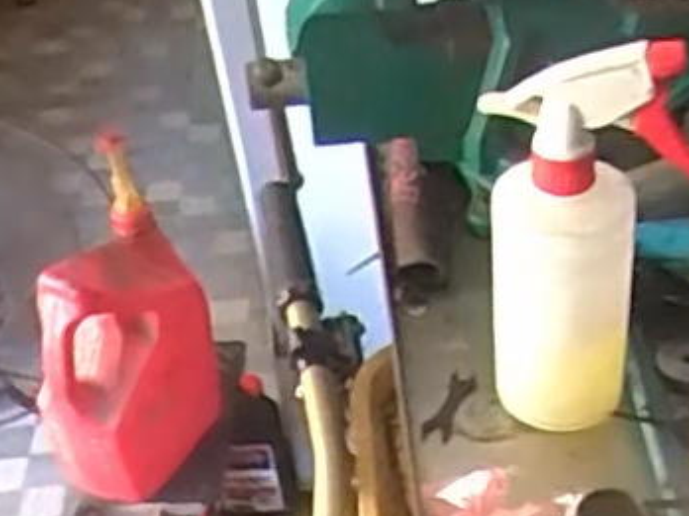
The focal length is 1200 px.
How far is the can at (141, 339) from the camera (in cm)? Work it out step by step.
Edge pixels: (113, 132), (120, 503)
True span ~ 43.5 cm
Apparent span = sqrt((120 - 113)**2 + (503 - 132)**2) = 371 px
Distance from the camera = focal length * true span / apparent span = 1200 * 43.5 / 371 = 140.7 cm
